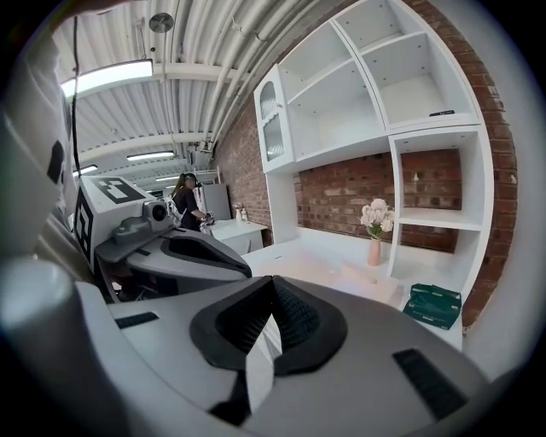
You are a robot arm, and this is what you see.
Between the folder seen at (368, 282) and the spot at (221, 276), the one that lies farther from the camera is the folder seen at (368, 282).
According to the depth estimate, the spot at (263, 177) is 58.4 inches from the camera.
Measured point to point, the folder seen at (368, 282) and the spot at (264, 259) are 20.6 inches apart.
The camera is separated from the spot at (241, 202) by 87.2 inches.
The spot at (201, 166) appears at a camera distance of 161.7 inches.
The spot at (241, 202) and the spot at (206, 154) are 92.5 inches apart.
